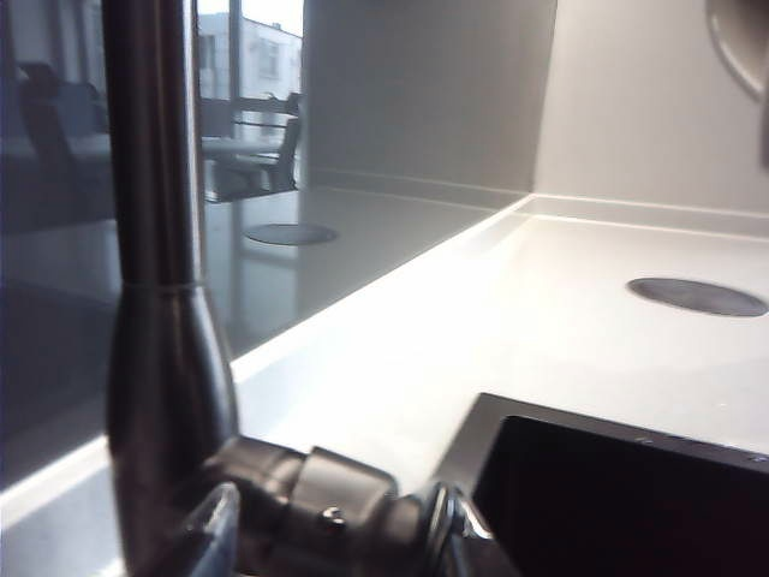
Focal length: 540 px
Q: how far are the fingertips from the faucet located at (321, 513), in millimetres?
The fingertips are 62 millimetres from the faucet located at (321, 513).
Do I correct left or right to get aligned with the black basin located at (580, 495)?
Right, judging by the image.
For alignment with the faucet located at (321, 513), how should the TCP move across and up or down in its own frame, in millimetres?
In the gripper's own frame, pointing the fingers straight at the faucet located at (321, 513) calls for a shift of 11 millimetres left and 48 millimetres down.
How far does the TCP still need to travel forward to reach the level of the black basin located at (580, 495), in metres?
0.196 metres.
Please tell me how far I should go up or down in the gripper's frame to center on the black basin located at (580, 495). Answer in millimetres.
The gripper's vertical error to the black basin located at (580, 495), expressed in its own frame, is 225 millimetres down.
